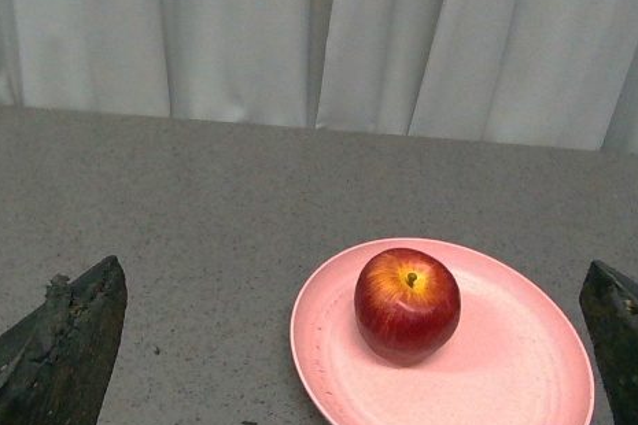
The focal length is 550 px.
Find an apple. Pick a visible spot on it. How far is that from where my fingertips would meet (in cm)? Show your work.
Where the fingertips would meet: at (353, 277), depth ~ 10.2 cm
Apple: at (408, 305), depth ~ 38.7 cm
Ahead = object depth - fingertip depth = 38.7 - 10.2 = 28.5 cm
Right of the fingertips ~ 6.7 cm
Down from the fingertips ~ 7.2 cm
Straight-line distance = sqrt(ahead**2 + right**2 + down**2) = sqrt(28.5**2 + 6.7**2 + 7.2**2) = 30.1 cm
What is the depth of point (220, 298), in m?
0.48
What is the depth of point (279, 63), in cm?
70.0
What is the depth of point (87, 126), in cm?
71.5
